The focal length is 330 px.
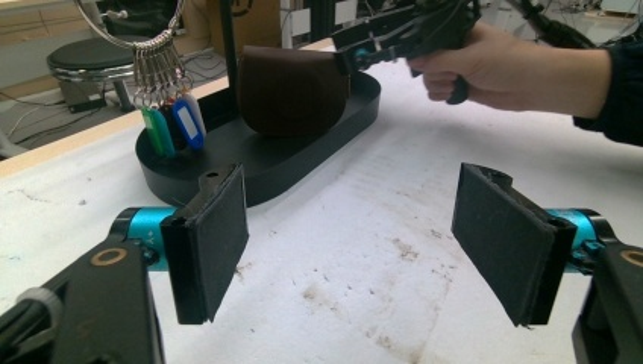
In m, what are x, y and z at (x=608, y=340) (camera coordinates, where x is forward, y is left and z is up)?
(0.065, -0.057, -0.032)

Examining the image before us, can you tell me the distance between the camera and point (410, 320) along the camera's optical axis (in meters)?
0.192

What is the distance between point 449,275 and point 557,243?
6.33 inches

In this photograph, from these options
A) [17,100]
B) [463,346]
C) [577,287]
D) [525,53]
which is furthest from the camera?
[17,100]

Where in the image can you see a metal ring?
(129, 23)

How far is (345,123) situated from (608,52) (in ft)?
0.799

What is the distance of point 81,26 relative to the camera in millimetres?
1432

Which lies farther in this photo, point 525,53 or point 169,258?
point 525,53

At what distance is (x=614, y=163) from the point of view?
12.87 inches

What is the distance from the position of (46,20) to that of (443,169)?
174.2cm

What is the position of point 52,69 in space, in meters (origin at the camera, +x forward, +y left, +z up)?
(0.902, 0.744, 0.312)

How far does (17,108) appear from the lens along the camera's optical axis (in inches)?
69.89

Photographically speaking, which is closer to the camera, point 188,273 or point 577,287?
point 188,273

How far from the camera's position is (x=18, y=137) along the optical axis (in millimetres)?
1543

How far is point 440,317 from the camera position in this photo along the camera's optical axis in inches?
7.63

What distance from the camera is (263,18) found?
2.440m

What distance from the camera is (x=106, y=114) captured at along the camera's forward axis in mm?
1741

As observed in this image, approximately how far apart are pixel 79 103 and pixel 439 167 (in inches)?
82.22
